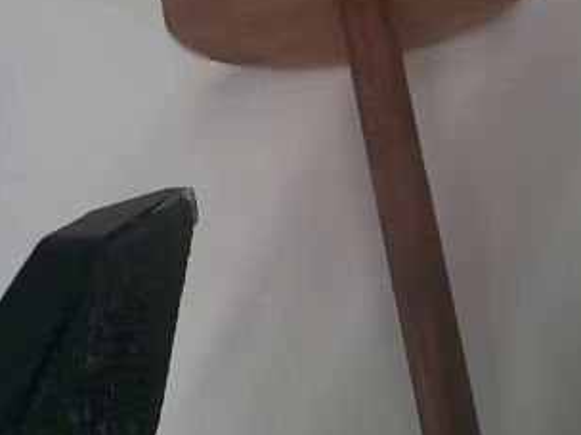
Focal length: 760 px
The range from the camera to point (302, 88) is 213 mm.
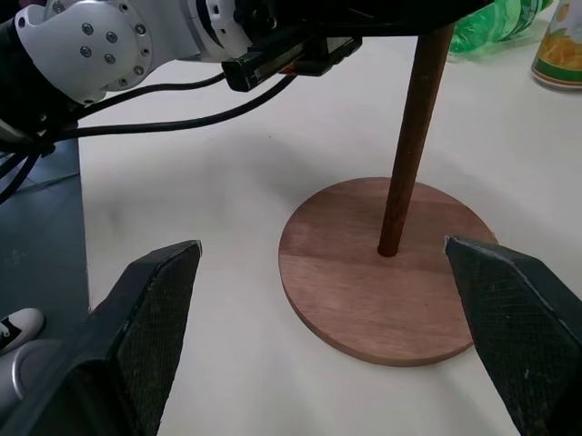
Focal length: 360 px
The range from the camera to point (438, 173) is 283 mm.
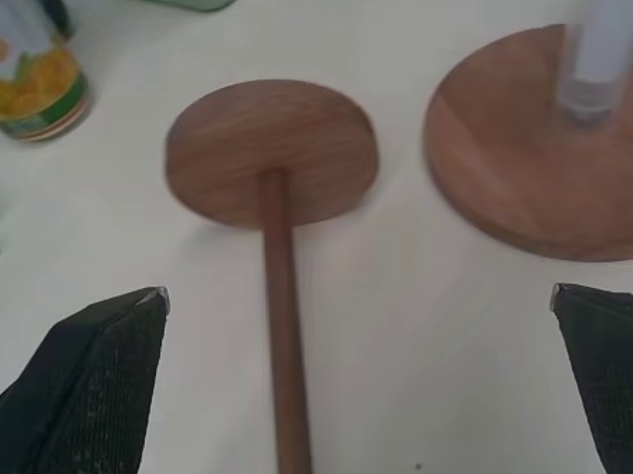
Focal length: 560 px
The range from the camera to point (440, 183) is 256 mm.
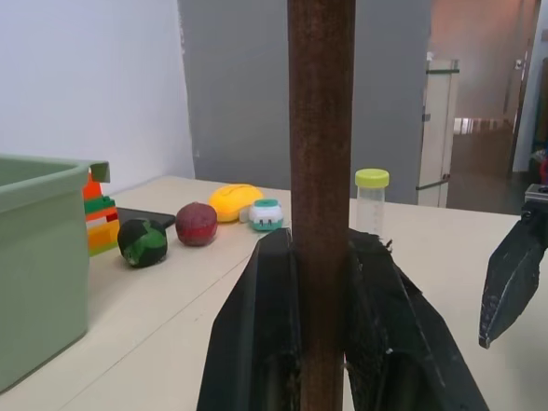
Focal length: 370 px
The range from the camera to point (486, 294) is 147 mm.
